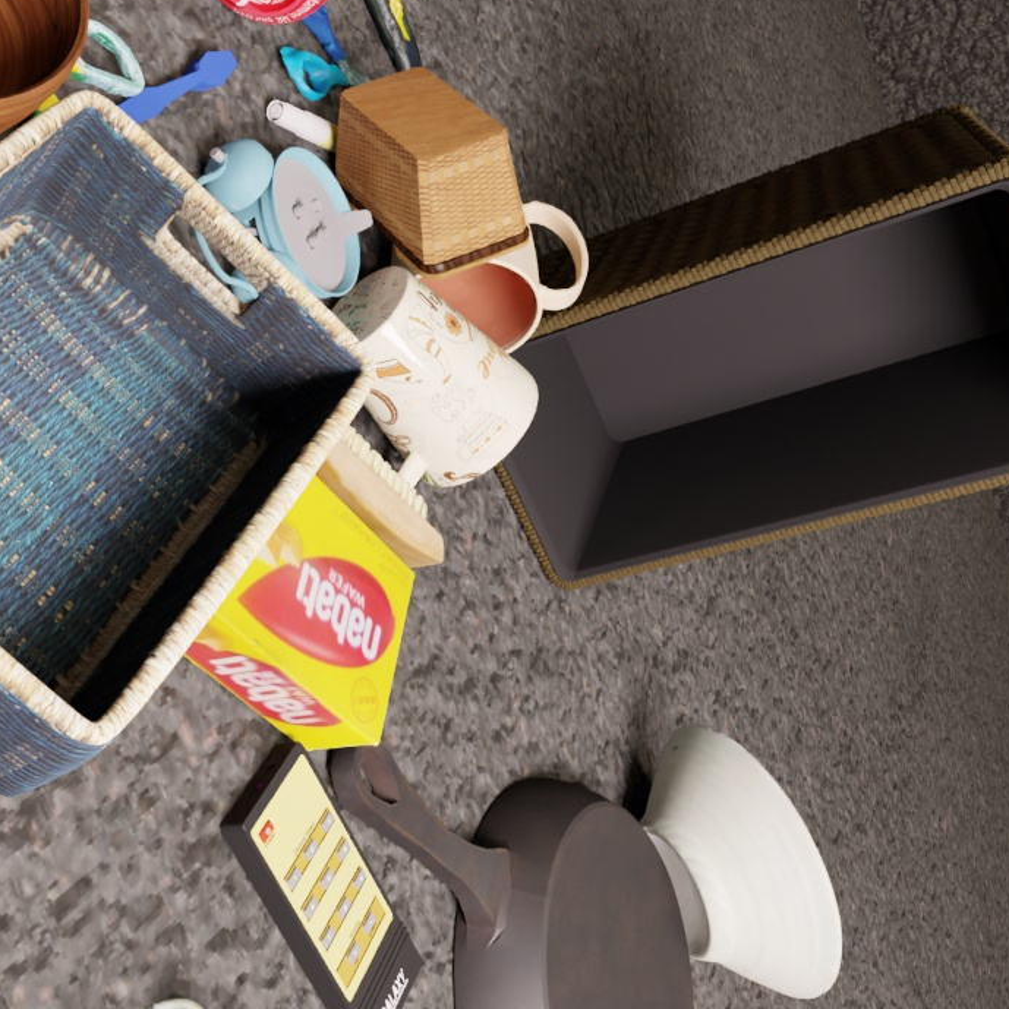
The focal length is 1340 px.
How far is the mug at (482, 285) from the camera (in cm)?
75.8
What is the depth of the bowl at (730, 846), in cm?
83.5
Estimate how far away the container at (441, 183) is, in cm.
68.5
